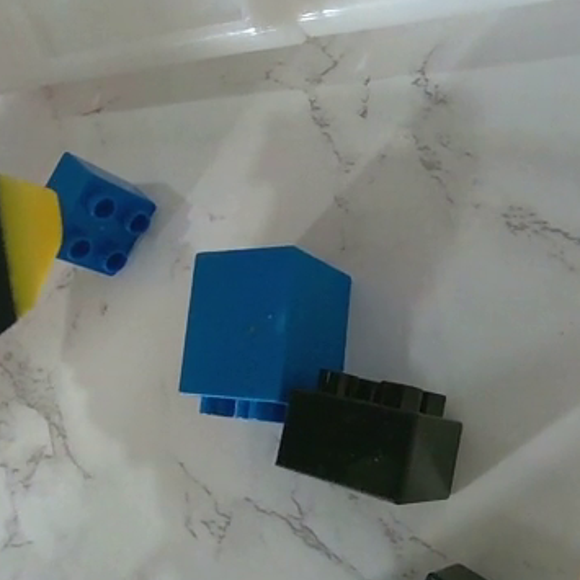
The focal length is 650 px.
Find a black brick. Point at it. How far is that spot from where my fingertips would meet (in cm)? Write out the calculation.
Where the fingertips would meet: at (266, 563), depth ≈ 9.3 cm
Black brick: at (368, 437), depth ≈ 13.6 cm
Ahead = object depth - fingertip depth = 13.6 - 9.3 = 4.3 cm
Right of the fingertips ≈ 2.2 cm
Down from the fingertips ≈ -1.0 cm
Total distance = sqrt(ahead^2 + right^2 + down^2) = sqrt(4.3^2 + 2.2^2 + (-1.0)^2) = 4.9 cm
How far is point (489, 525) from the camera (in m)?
0.149
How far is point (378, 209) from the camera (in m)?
0.182
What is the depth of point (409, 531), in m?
0.159
